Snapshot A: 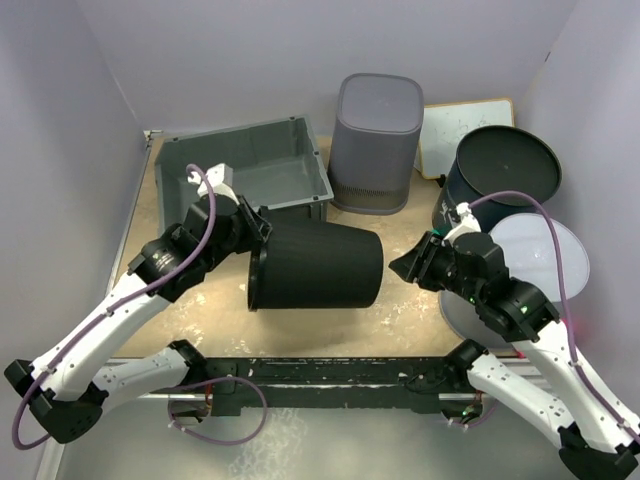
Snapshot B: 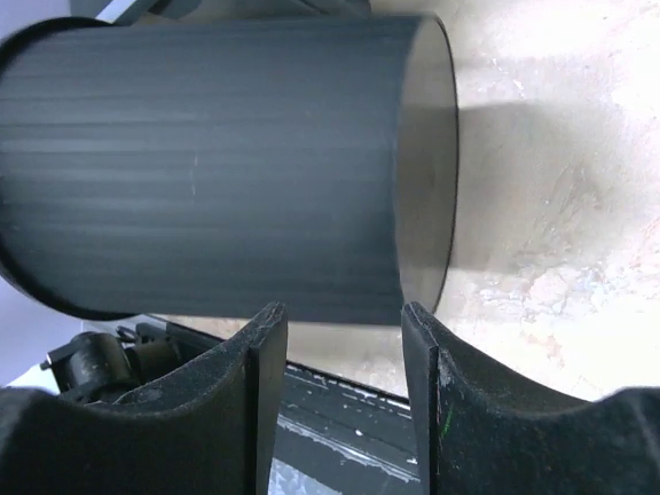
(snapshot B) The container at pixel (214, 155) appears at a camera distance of 21.5 centimetres.
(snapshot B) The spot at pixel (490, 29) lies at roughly 34.0 centimetres from the camera.
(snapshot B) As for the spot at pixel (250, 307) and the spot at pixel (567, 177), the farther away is the spot at pixel (567, 177).
